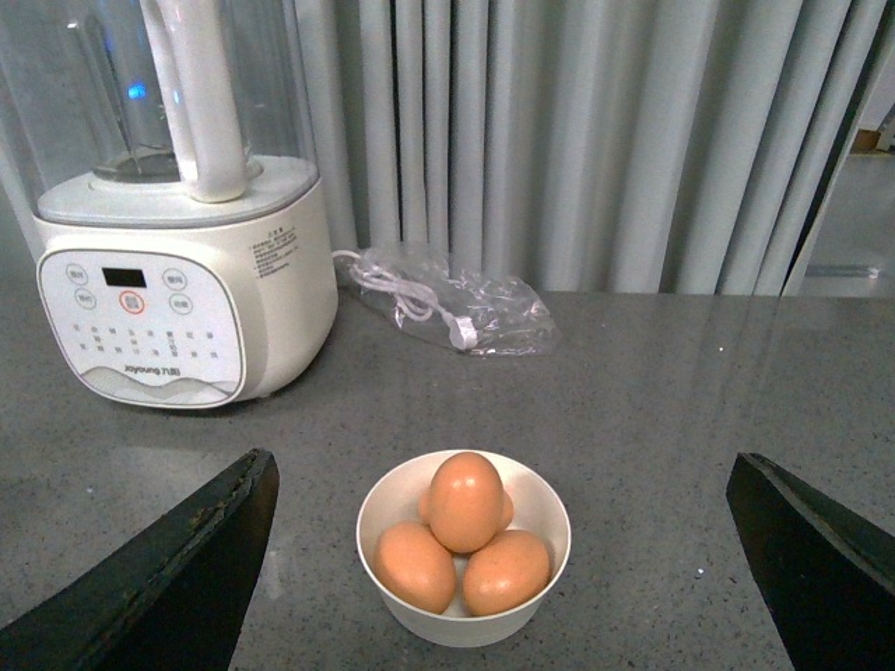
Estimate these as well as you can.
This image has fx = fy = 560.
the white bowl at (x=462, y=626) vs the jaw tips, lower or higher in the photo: Lower.
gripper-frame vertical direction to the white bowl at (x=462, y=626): Down.
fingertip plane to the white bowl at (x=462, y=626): 0.087 m.
